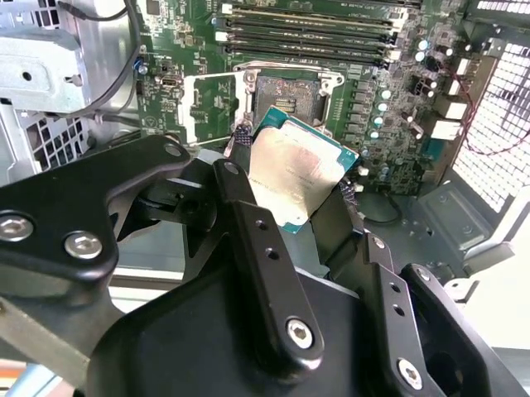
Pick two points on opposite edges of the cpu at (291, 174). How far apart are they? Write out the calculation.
Real size ≈ 4.1 cm
Opposite edges: (250, 150), (328, 195)
Size in pixels = √((328 - 250)² + (195 - 150)²) = 90 px
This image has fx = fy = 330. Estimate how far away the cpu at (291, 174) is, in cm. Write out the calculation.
Distance from the camera = focal length · real size / size in pixels = 330 · 4.1 / 90 = 15.0 cm
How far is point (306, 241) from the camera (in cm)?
29.2
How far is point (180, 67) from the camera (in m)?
0.300
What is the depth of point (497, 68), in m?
0.262
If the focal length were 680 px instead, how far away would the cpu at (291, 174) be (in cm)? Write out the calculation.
Distance from the camera = focal length · real size / size in pixels = 680 · 4.1 / 90 = 31.0 cm
